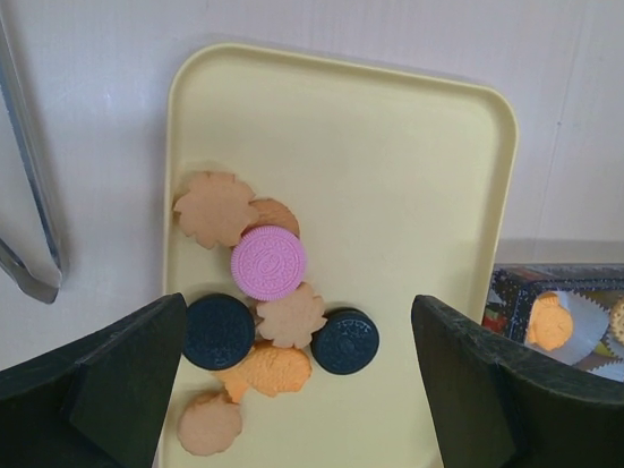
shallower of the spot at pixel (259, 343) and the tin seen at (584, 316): the spot at pixel (259, 343)
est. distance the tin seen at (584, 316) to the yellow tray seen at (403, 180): 18.4 centimeters
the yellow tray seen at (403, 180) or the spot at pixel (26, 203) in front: the spot at pixel (26, 203)
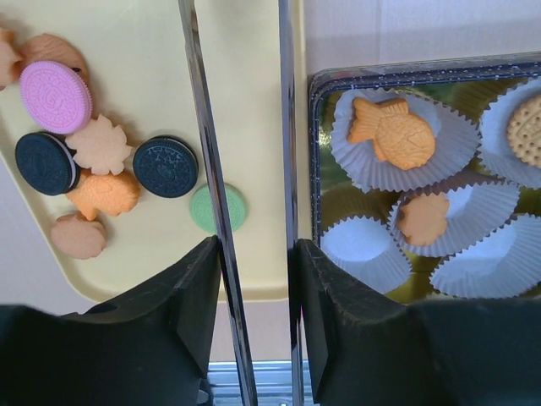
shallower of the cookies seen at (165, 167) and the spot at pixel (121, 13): the spot at pixel (121, 13)
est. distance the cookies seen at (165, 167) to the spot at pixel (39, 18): 11.5 centimeters
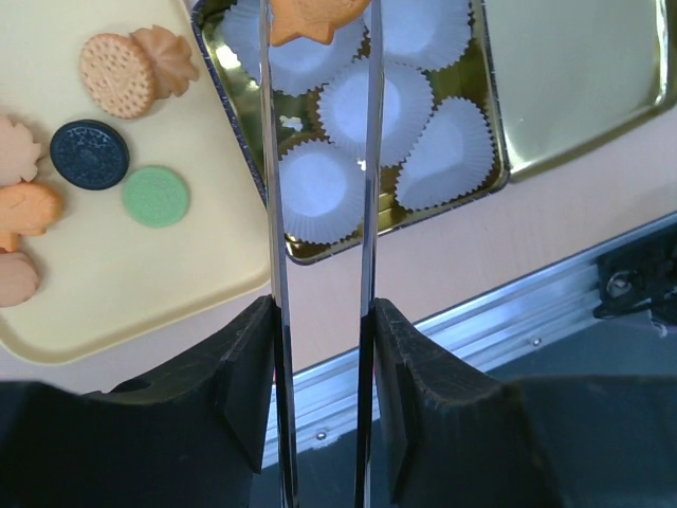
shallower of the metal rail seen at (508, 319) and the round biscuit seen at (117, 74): the round biscuit
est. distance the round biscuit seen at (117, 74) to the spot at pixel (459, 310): 32.7 centimeters
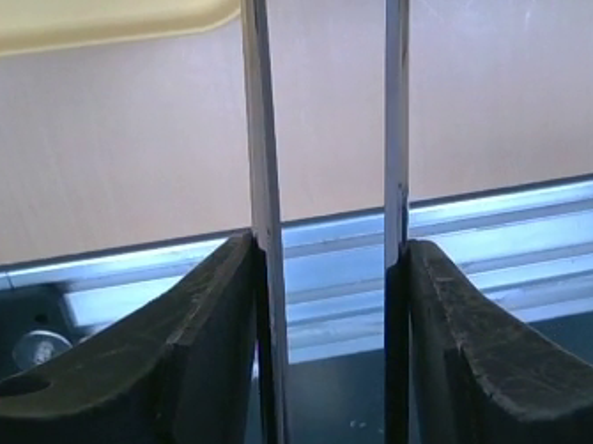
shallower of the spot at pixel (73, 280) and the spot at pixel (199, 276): the spot at pixel (199, 276)
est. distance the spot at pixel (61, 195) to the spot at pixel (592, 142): 27.0 centimeters
